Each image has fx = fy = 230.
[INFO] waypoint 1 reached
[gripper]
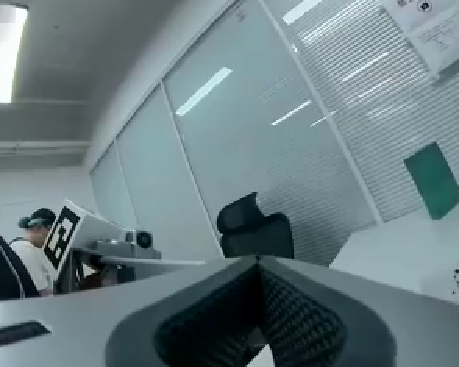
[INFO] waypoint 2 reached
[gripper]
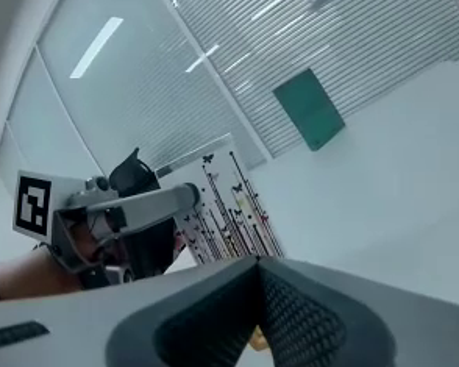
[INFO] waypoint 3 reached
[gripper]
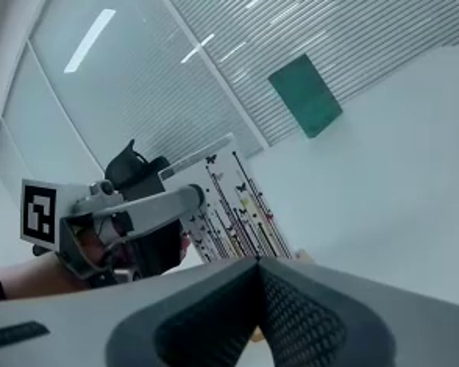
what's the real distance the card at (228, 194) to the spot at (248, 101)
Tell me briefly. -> Straight line: 88.1 centimeters.
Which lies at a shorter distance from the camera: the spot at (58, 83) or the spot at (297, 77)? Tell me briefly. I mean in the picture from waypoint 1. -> Should be the spot at (297, 77).
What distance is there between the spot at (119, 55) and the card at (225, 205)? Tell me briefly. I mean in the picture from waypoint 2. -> That's roughly 136.1 centimeters.
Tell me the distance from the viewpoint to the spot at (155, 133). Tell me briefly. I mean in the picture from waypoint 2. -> Depth: 130.1 centimeters.
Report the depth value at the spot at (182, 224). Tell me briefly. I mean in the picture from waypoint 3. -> Maybe 25.0 centimeters.
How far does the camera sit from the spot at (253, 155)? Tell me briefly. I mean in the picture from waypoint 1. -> 145.3 centimeters or so.
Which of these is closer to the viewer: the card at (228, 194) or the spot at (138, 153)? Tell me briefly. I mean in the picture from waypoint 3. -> It's the card at (228, 194).
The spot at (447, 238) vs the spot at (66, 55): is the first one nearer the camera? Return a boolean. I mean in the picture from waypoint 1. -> true
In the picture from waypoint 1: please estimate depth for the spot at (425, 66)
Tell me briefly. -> Close to 74.7 centimeters.
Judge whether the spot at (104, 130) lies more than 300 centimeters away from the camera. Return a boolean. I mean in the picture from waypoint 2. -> false
